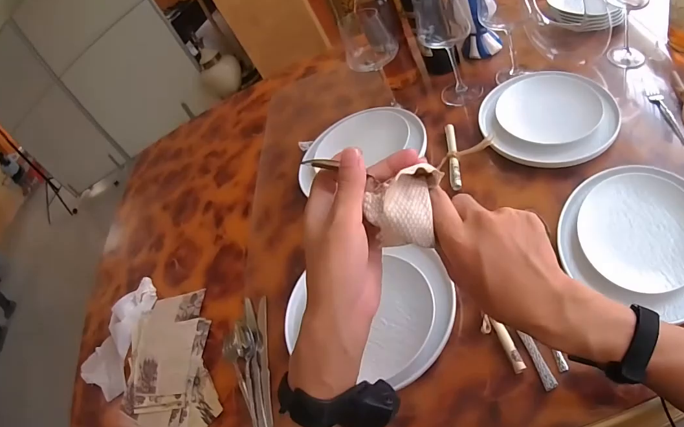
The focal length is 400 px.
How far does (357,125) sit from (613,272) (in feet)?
1.570

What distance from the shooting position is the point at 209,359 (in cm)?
57.3

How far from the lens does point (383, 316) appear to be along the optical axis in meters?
0.470

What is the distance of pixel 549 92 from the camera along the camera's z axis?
0.553 metres

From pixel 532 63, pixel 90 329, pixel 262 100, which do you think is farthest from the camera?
pixel 262 100

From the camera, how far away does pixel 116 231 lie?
100.5 centimetres

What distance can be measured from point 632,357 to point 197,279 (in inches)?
26.76

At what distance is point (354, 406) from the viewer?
29.1 centimetres

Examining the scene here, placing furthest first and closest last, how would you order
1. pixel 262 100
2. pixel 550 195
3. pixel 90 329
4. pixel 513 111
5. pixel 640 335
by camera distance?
pixel 262 100 > pixel 90 329 > pixel 513 111 > pixel 550 195 > pixel 640 335

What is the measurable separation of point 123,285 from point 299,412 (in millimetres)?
701

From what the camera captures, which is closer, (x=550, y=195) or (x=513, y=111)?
(x=550, y=195)

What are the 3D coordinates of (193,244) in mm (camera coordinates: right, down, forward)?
(-305, 57, 773)

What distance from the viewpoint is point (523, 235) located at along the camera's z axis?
0.272 metres

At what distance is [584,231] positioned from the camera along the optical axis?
0.408m

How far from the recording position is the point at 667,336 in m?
0.214

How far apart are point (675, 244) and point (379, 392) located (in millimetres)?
375

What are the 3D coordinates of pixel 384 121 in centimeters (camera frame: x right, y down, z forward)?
(7.0, -15.8, 67.2)

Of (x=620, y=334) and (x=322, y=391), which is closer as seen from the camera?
(x=620, y=334)

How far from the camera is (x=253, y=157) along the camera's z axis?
2.828ft

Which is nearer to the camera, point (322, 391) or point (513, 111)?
point (322, 391)

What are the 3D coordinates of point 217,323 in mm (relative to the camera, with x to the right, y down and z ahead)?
(-207, 174, 611)

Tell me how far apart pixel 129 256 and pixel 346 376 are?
2.567 ft

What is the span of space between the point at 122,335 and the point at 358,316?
620 mm
